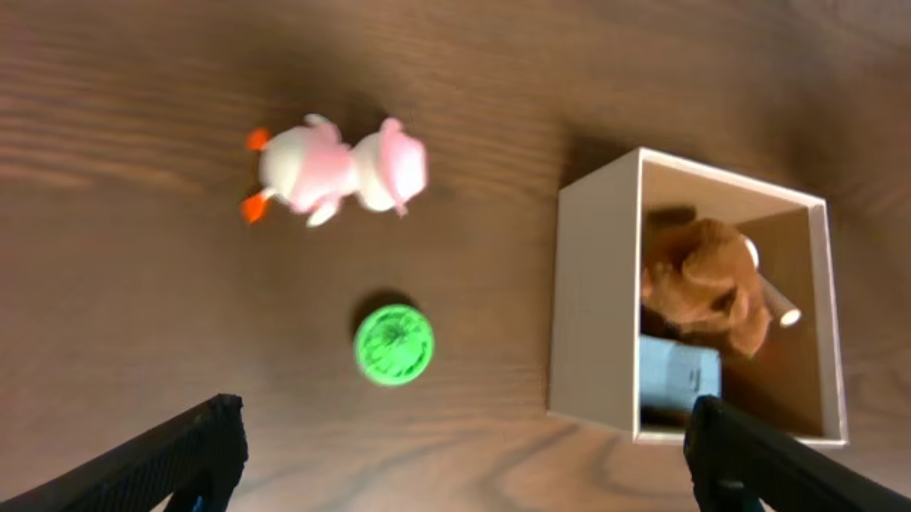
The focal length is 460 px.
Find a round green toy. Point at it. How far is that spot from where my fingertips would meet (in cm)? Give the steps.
Where the fingertips would meet: pixel (454, 420), depth ≈ 9.5 cm
Round green toy: pixel (393, 339), depth ≈ 30.8 cm
Ahead = object depth - fingertip depth = 30.8 - 9.5 = 21.3 cm
Right of the fingertips ≈ -4.3 cm
Down from the fingertips ≈ 2.1 cm
Total distance = sqrt(ahead^2 + right^2 + down^2) = sqrt(21.3^2 + (-4.3)^2 + 2.1^2) = 21.8 cm
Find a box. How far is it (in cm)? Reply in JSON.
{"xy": [783, 386], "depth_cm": 36.6}
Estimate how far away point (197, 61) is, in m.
0.32
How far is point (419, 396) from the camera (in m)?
0.33
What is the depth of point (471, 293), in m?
0.36
